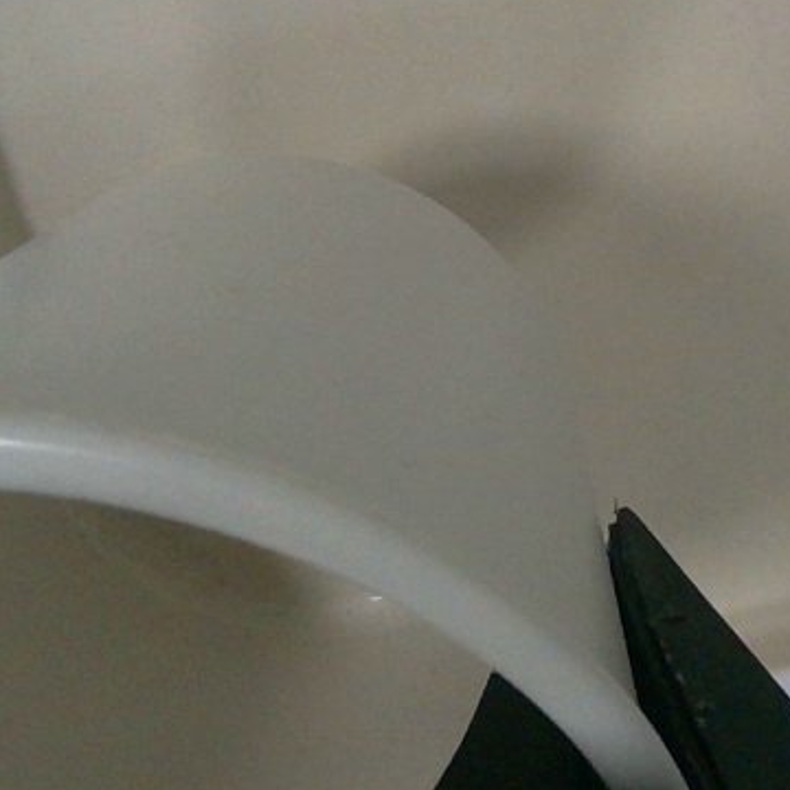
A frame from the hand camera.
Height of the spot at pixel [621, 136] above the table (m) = 0.000
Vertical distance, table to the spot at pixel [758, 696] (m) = 0.141
